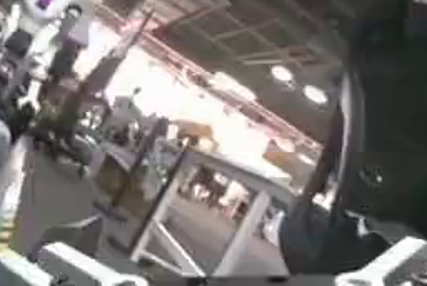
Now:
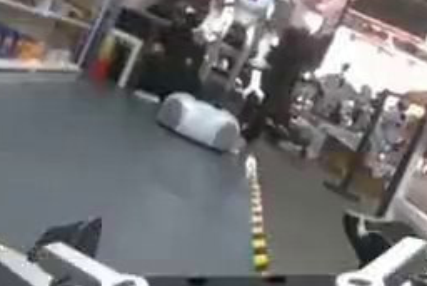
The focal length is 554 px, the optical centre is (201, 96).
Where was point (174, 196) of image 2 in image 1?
out of view
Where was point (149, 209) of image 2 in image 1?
out of view
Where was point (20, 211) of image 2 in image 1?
out of view
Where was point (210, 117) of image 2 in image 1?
out of view
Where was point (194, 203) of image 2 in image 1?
out of view
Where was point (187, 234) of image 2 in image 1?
out of view
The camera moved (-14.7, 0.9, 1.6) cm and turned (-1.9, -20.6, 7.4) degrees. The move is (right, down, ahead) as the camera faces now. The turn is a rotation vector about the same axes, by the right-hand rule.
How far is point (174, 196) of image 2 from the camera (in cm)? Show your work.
Same point in image 1: out of view, so can't triangulate
Estimated depth ≈ 235.5 cm
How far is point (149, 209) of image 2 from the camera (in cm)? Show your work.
Same point in image 1: out of view, so can't triangulate
Estimated depth ≈ 201.4 cm
